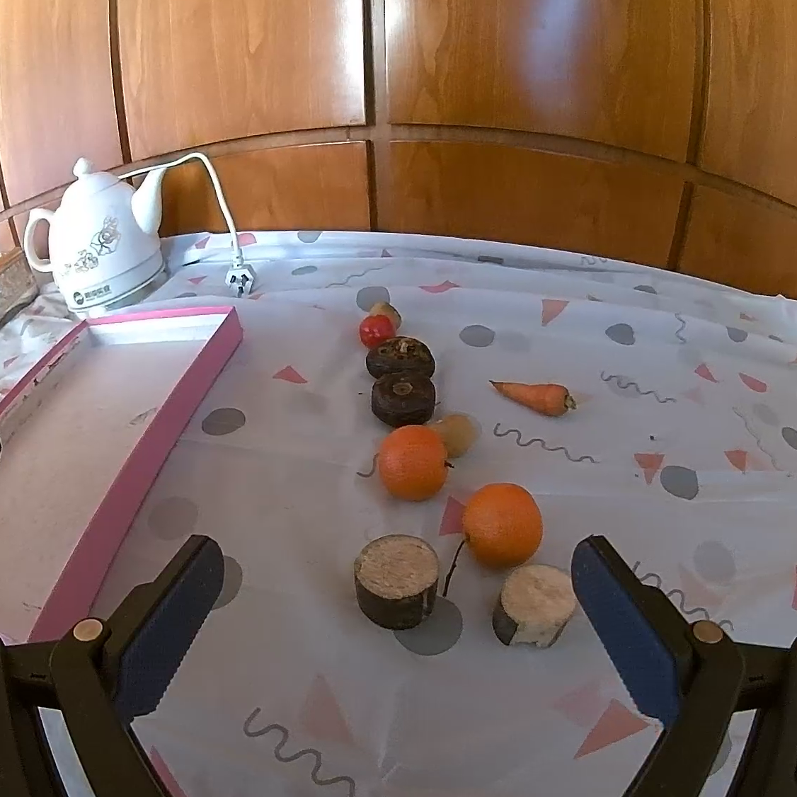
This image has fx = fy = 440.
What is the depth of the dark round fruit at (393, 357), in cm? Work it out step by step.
Real span ≈ 4.7 cm
Endpoints: (367, 357), (432, 357)
Span in pixels = 432 - 367 = 65 px
Depth = focal length * real span / span in pixels = 440 * 4.7 / 65 = 31.8 cm
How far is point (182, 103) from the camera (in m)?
0.418
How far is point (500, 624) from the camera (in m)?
0.162
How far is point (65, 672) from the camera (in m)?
0.048
